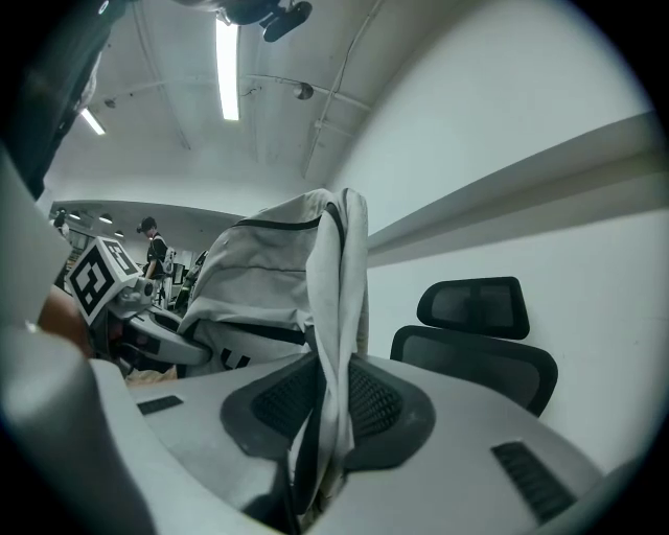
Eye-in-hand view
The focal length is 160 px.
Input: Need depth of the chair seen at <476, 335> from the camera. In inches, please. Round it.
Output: around 13 inches
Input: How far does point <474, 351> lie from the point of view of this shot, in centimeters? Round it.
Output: around 33 centimeters
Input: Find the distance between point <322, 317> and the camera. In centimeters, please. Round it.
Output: around 10 centimeters
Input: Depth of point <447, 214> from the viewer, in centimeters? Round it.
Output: around 56 centimeters
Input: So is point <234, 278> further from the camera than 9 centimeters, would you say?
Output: yes
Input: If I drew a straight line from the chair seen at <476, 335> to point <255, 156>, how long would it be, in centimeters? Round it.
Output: around 327 centimeters
